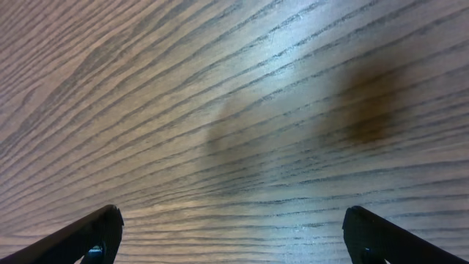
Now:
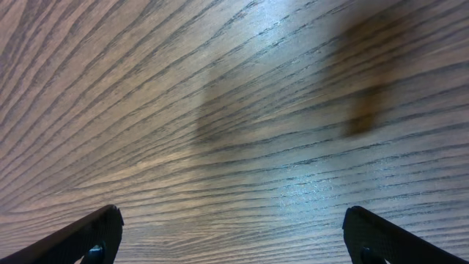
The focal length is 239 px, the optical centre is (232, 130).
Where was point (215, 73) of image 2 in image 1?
[241, 139]
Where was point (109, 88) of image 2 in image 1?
[141, 136]
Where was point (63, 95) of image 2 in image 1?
[96, 136]
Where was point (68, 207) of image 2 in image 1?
hidden
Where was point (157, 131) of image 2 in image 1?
[179, 180]
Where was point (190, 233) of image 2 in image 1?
out of view
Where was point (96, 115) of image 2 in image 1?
[124, 157]
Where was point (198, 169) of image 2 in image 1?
[212, 218]
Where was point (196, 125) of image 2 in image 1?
[216, 179]
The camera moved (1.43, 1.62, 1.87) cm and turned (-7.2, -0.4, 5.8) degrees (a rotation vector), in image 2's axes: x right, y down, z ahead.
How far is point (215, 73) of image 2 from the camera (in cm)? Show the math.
Same point in image 1: (241, 139)
Lens distortion: small
With the camera's turn undone = (241, 139) rotated by (7.2, 0.4, -5.8) degrees = (242, 108)
Disparity in y = 108 - 73 = 35 px
Pixels from centre = 108 - 130 = -22 px
Depth = (focal length × move down - pixels from centre × move ahead) / disparity = (239 × 1.62 - (-22) × 1.87) / 35 = (387.18 - (-41.14)) / 35 = 428.32 / 35 = 12.2 cm
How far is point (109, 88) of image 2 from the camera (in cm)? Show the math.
Same point in image 1: (141, 136)
Lens distortion: small
With the camera's turn undone = (141, 136) rotated by (7.2, 0.4, -5.8) degrees = (142, 115)
Disparity in x = 142 - 109 = 33 px
Pixels from centre = 142 - 232 = -90 px
Depth = (focal length × move right - pixels from centre × move ahead) / disparity = (239 × 1.43 - (-90) × 1.87) / 33 = (341.77 - (-168.3)) / 33 = 510.07 / 33 = 15.5 cm
